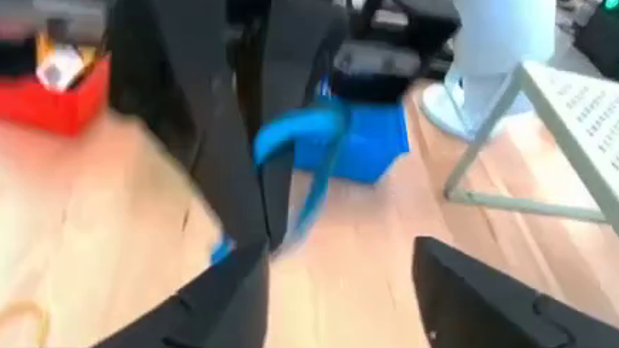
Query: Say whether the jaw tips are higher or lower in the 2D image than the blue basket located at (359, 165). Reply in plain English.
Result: In the 2D image, the jaw tips appear lower than the blue basket located at (359, 165).
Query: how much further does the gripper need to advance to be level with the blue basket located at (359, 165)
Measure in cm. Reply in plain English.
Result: The blue basket located at (359, 165): 31cm.
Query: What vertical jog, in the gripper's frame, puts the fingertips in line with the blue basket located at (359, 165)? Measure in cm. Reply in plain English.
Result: It's 8cm down in the gripper's frame.
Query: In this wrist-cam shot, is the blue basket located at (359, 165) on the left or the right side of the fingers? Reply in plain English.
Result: right
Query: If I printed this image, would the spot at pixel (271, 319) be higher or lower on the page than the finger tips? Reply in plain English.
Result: The spot at pixel (271, 319) is lower in the image.
